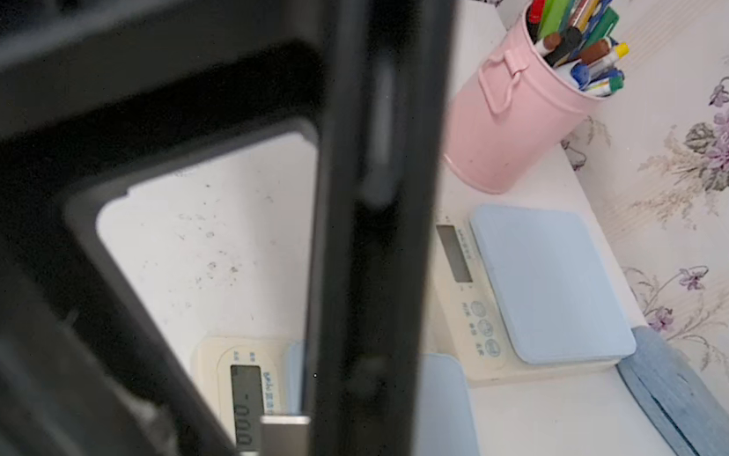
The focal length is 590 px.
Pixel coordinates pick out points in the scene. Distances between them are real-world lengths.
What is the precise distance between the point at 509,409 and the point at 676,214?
0.272 metres

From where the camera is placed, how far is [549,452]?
17.29 inches

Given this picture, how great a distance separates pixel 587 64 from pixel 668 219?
198 millimetres

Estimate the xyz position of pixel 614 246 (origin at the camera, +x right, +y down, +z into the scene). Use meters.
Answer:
(0.246, 0.023, 0.640)

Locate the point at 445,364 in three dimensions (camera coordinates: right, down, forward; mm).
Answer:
(51, 84, 384)

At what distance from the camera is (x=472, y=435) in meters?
0.366

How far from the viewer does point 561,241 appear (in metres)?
0.516

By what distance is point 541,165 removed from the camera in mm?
619

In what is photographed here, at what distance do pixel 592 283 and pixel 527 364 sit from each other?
108 mm

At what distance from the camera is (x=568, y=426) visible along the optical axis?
46.2cm

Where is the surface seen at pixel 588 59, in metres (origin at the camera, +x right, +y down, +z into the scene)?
(0.159, -0.109, 0.480)

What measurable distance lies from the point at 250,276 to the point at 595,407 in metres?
0.298

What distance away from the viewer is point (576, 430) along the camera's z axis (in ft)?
1.521

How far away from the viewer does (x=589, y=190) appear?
66.2cm

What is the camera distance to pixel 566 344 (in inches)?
18.00

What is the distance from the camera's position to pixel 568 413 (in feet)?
1.541
